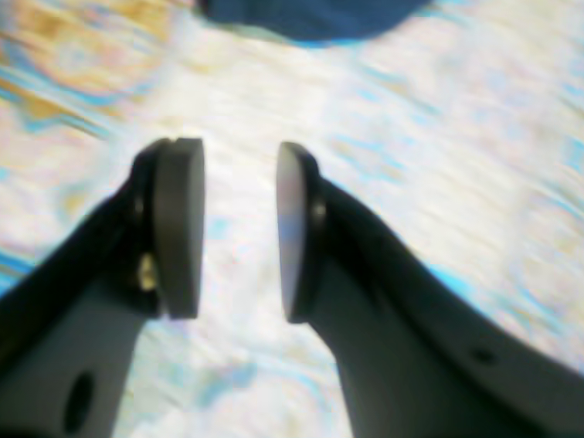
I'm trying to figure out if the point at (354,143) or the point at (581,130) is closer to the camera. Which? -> Pretty sure it's the point at (354,143).
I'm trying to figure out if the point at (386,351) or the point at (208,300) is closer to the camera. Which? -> Pretty sure it's the point at (386,351).
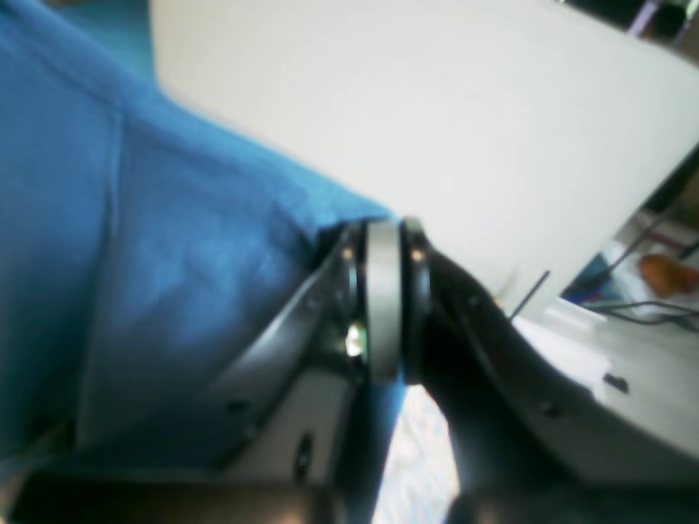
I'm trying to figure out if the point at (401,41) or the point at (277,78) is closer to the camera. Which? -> Pretty sure it's the point at (401,41).
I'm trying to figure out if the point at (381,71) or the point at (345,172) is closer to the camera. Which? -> Pretty sure it's the point at (381,71).
